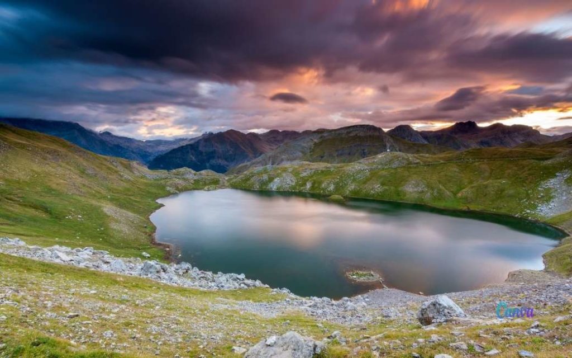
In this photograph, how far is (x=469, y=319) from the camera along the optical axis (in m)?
20.6

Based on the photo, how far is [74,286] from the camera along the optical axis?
26.9 metres

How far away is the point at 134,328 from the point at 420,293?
51.9 metres

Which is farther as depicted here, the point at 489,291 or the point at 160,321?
the point at 489,291

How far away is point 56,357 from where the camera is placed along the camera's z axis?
42.5ft

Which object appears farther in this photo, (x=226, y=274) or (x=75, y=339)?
(x=226, y=274)

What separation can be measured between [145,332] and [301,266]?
50051mm

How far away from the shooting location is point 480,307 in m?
29.9

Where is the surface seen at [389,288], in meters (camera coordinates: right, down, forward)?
(20.86, 22.10, 55.84)

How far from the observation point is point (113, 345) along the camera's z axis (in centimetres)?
1544

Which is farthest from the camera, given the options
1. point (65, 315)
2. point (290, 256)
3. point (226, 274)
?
point (290, 256)

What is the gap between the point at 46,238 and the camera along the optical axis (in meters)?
57.1

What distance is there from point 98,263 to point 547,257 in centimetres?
9751

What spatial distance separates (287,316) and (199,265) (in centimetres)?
4077

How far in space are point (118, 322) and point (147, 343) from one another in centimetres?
370

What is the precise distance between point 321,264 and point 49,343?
5893 centimetres

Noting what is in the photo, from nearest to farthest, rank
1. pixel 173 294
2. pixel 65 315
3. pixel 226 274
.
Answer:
pixel 65 315, pixel 173 294, pixel 226 274

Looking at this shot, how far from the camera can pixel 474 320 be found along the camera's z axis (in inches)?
805

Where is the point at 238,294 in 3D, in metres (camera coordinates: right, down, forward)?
(-7.52, 18.38, 44.19)

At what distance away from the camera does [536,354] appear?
12898 mm

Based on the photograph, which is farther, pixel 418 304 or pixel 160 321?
pixel 418 304

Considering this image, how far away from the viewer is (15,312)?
16.7 m

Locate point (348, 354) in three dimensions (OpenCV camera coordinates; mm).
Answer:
(3522, 9846, 15547)
